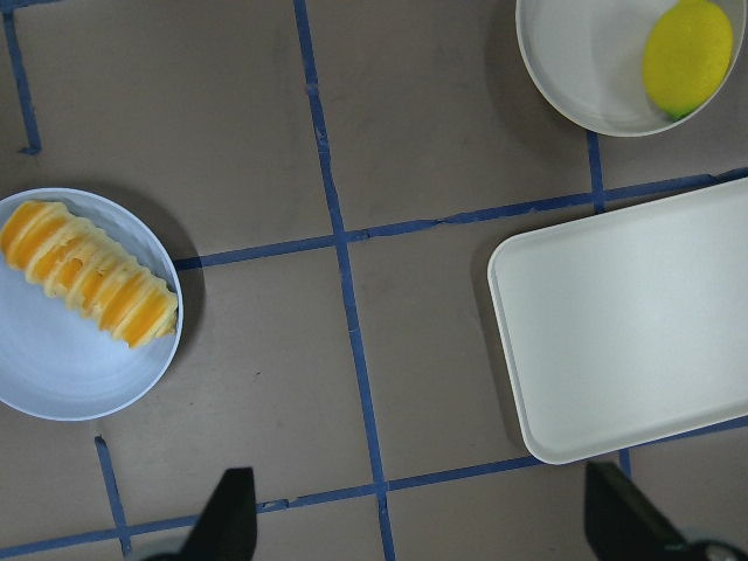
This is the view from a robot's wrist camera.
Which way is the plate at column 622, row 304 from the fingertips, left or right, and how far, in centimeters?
Right by 22cm.
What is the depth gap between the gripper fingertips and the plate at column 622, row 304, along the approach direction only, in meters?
About 0.35m.
